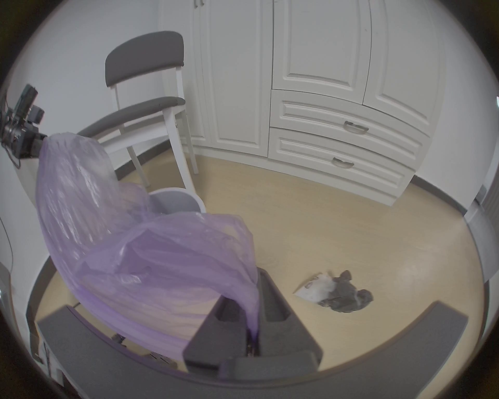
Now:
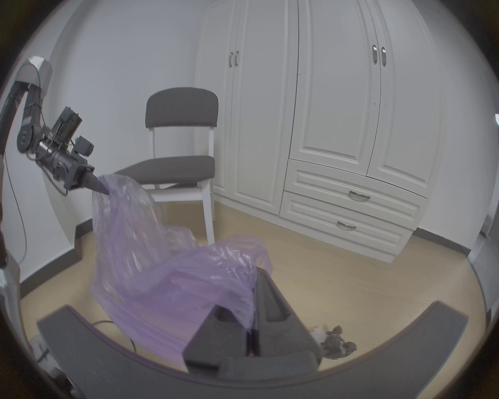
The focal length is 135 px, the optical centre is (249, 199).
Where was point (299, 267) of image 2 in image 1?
[294, 209]
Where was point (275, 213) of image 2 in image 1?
[263, 156]
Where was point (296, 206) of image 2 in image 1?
[285, 144]
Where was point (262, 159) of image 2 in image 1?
[242, 95]
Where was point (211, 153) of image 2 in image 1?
[181, 95]
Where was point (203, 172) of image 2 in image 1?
[164, 99]
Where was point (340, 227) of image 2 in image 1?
[336, 165]
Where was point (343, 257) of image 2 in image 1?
[342, 198]
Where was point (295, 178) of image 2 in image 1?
[281, 111]
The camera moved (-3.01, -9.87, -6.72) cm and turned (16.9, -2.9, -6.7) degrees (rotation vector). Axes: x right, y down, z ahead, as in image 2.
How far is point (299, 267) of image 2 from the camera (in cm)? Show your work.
In image 1: (294, 209)
Lens distortion: too large to triangulate
Depth by eye ≈ 59.1 cm
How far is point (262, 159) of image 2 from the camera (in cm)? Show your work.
In image 1: (242, 95)
Lens distortion: too large to triangulate
Depth by eye ≈ 77.0 cm
